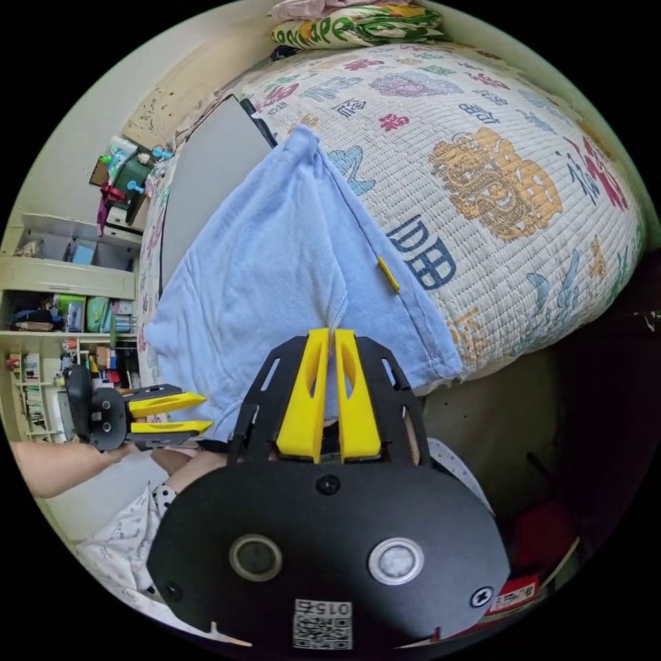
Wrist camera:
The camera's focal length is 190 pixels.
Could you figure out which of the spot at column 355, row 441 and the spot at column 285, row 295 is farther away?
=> the spot at column 285, row 295
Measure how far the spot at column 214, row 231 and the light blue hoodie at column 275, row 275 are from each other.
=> 0.157 meters
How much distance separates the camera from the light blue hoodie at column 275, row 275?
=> 0.199 meters
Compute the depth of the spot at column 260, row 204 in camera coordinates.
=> 0.204 meters
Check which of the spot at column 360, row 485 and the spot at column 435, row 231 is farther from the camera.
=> the spot at column 435, row 231
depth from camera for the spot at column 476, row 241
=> 0.144 meters
